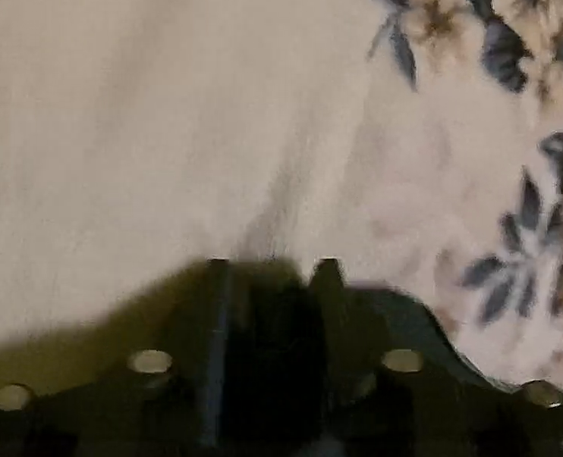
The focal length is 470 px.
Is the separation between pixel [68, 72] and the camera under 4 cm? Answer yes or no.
No.
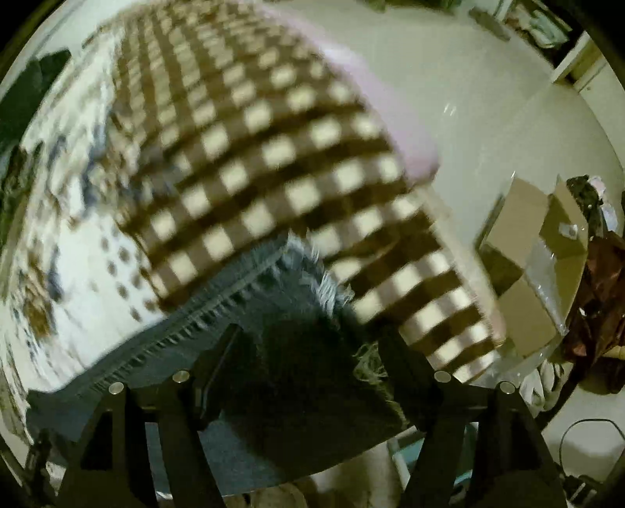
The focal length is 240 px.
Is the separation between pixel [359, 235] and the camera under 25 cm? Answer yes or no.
Yes.
